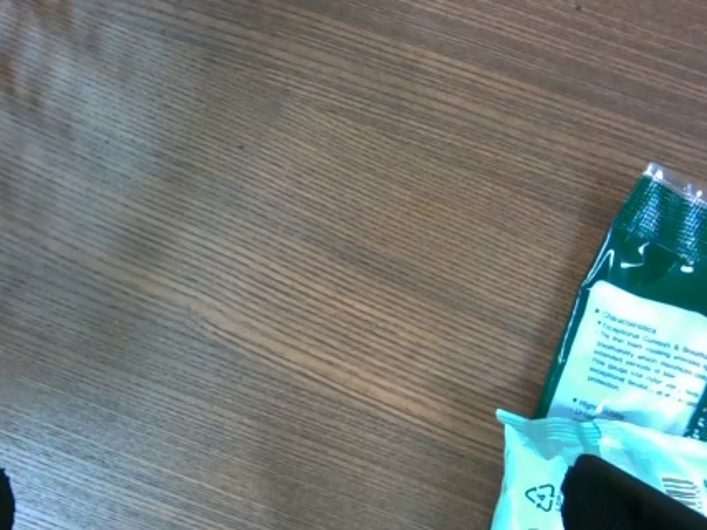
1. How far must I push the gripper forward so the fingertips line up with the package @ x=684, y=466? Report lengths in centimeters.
7.0
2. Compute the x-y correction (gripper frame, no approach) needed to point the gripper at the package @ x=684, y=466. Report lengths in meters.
0.137 right, 0.061 down
